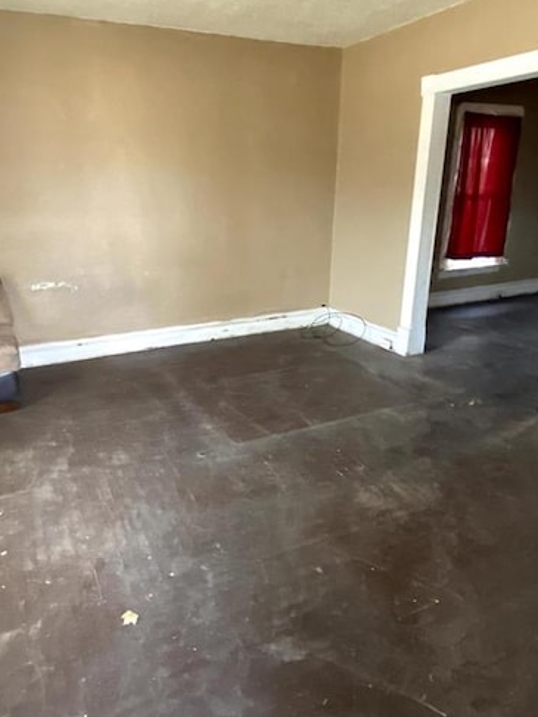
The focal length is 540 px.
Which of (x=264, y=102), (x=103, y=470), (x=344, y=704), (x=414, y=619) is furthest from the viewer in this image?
(x=264, y=102)

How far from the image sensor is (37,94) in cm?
349

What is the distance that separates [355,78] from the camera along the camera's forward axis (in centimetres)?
433

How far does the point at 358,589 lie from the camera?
1.95 metres

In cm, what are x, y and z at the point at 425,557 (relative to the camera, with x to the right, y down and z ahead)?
(60, 77, 212)

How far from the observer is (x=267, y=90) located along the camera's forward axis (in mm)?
4222

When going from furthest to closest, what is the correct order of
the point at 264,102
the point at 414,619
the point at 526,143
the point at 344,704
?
the point at 526,143 > the point at 264,102 > the point at 414,619 > the point at 344,704

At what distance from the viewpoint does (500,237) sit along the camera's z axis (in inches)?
235

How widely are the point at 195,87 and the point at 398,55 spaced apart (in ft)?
4.93

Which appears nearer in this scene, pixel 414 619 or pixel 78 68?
pixel 414 619

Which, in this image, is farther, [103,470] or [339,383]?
[339,383]

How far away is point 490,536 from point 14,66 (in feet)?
12.6

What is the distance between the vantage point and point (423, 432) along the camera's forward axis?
3085 millimetres

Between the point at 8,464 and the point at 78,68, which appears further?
the point at 78,68

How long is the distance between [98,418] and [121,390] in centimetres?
41

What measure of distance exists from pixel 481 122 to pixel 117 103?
12.1ft

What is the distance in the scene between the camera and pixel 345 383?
3.71 m

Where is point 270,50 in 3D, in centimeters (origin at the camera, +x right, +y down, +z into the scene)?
(1, -241, 416)

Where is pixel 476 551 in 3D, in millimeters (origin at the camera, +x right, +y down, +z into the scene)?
(816, 758, 2163)

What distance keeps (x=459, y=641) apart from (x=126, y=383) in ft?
8.41

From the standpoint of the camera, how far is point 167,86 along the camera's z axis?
3.87 meters

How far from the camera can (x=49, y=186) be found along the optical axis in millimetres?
3671

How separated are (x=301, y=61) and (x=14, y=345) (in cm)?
313
